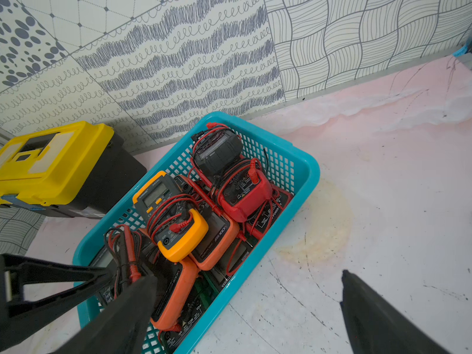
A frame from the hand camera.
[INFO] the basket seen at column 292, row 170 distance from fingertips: 22.3 cm
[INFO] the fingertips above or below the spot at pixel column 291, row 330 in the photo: above
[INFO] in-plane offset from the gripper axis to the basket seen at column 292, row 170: 7.1 cm to the right, 4.2 cm down
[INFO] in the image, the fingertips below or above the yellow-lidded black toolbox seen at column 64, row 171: below
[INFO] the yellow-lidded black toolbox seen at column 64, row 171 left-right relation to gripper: left
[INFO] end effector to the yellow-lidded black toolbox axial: 26.4 cm
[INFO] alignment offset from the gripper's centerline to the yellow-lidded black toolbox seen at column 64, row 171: 33.6 cm to the left, 7.4 cm down
